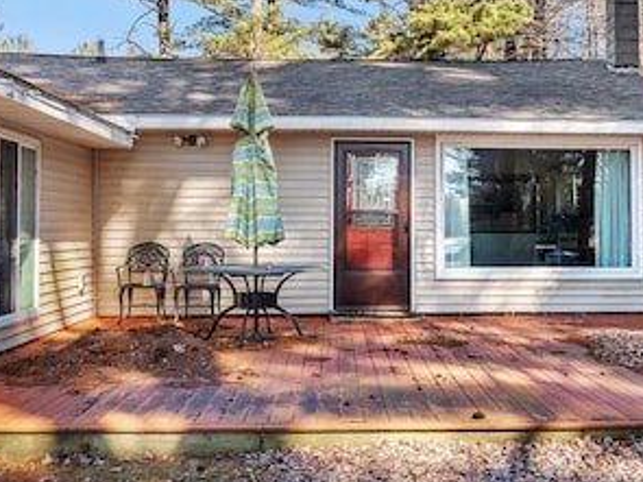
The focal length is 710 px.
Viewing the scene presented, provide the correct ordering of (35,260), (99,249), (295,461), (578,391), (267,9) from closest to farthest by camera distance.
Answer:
(295,461) → (578,391) → (35,260) → (99,249) → (267,9)

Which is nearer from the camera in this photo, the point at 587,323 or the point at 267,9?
the point at 587,323

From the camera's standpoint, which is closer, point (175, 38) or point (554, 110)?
point (554, 110)

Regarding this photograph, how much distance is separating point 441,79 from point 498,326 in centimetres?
331

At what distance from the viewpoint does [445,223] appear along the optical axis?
287 inches

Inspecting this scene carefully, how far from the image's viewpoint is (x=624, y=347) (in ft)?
18.3

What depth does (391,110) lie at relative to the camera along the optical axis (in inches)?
281

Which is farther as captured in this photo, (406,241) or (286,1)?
(286,1)

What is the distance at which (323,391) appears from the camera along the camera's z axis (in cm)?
451

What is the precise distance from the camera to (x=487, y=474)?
11.3 feet

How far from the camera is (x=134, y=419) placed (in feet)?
13.1

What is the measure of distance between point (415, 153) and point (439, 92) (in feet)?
3.60

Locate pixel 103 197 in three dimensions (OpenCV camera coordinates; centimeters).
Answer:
(-219, -47, 749)

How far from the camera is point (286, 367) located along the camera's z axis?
520 cm

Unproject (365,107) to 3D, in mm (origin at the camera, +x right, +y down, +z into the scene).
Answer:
(460, -1375, 7209)

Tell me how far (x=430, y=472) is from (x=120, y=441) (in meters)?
1.59

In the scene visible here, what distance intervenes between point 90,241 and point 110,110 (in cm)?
133

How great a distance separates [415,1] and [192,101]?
8.69 metres

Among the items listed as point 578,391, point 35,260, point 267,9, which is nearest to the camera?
point 578,391

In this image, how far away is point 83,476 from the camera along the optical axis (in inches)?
143

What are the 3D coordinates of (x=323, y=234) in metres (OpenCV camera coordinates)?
(0.04, -0.08, 7.30)

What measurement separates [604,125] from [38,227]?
5.33m

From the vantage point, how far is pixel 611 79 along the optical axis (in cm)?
835
